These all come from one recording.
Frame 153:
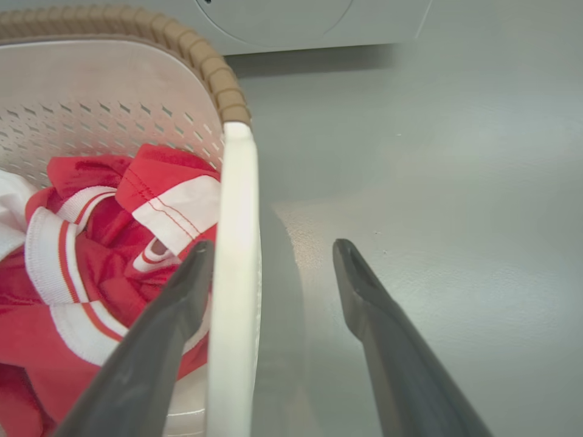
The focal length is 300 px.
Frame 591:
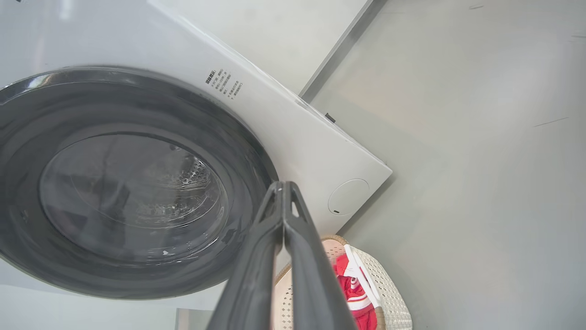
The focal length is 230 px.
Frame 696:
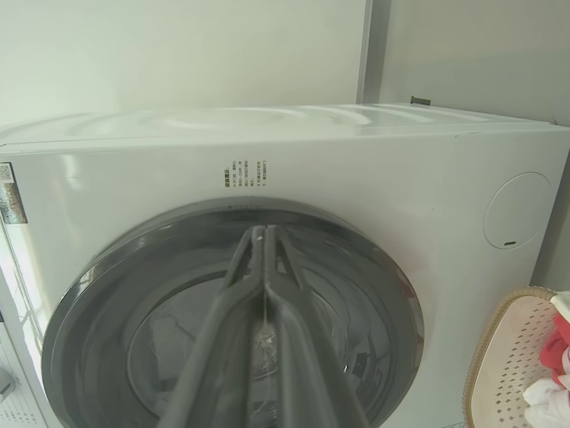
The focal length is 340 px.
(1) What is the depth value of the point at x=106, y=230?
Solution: 37 cm
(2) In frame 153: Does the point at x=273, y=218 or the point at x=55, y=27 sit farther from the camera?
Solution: The point at x=273, y=218
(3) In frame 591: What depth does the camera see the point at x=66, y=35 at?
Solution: 26 cm
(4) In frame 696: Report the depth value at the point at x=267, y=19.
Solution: 88 cm
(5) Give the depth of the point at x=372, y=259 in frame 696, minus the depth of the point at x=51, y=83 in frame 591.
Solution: 15 cm
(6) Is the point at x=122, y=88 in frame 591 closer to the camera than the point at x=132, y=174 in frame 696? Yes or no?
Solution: Yes
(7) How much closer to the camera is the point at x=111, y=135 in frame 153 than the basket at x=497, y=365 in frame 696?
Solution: 25 cm
